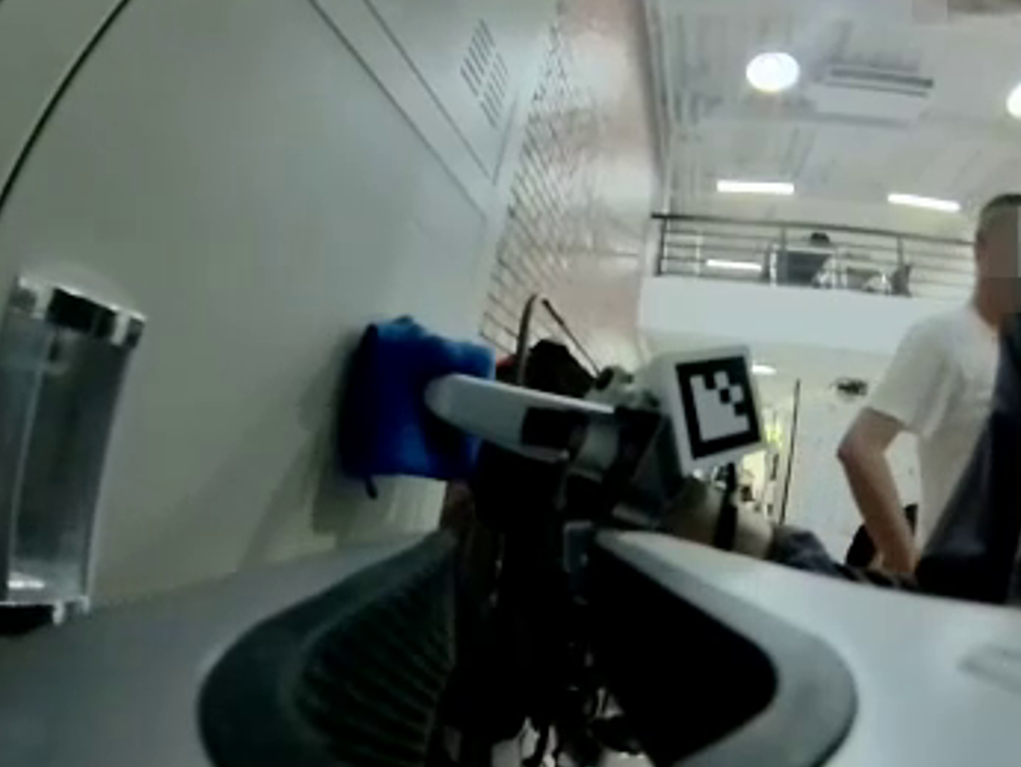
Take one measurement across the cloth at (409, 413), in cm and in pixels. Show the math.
Actual size: about 7.6 cm
Endpoints: (397, 476), (427, 328)
Size in pixels = sqrt((427 - 397)^2 + (476 - 328)^2) = 151 px
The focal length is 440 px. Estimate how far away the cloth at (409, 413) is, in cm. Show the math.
Distance from the camera = focal length * actual size / size in pixels = 440 * 7.6 / 151 = 22.1 cm
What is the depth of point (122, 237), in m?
0.106
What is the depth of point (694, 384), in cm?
23.0
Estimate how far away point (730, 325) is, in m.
4.027
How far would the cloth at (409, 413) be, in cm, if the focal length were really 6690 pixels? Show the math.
Distance from the camera = focal length * actual size / size in pixels = 6690 * 7.6 / 151 = 336.7 cm
